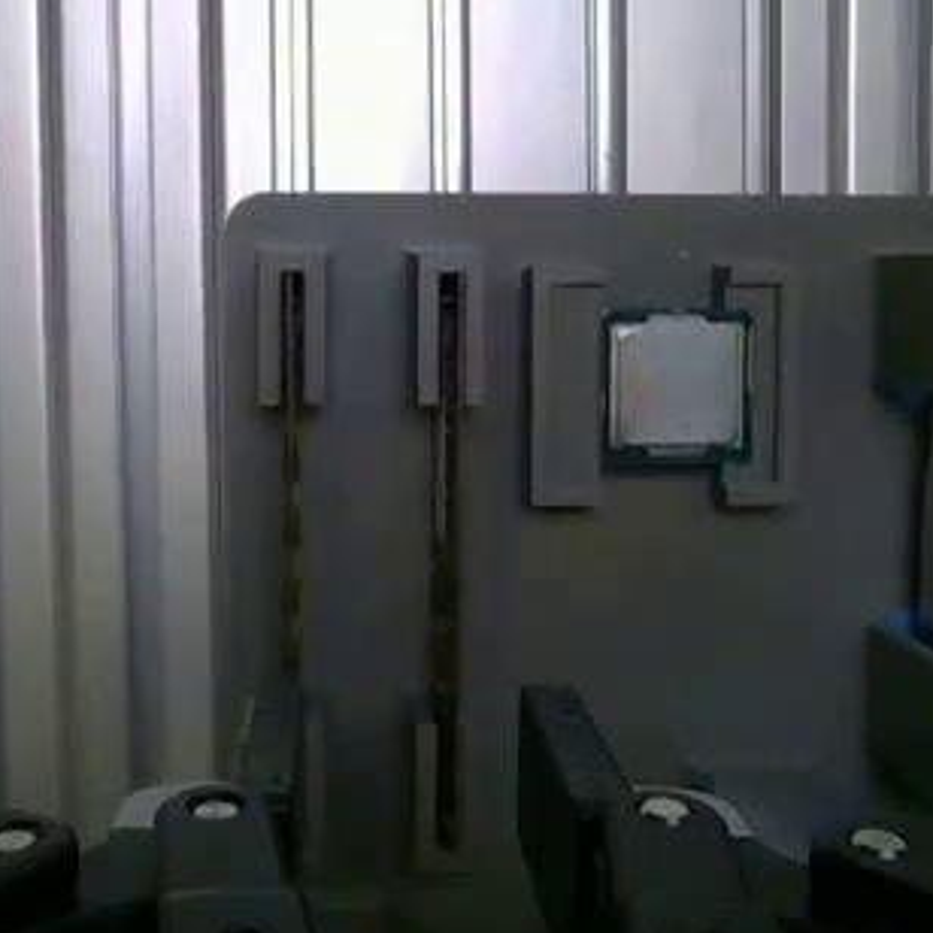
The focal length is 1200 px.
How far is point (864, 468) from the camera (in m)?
0.295
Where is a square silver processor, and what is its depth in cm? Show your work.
Position in the image: (674, 365)
Edge pixels: (678, 313), (678, 455)
Size in the image = 455 - 313 = 142 px
Actual size ≈ 3.4 cm
Distance = focal length * actual size / size in the image = 1200 * 3.4 / 142 = 28.7 cm
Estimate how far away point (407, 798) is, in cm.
29.5
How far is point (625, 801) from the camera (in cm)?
11.8
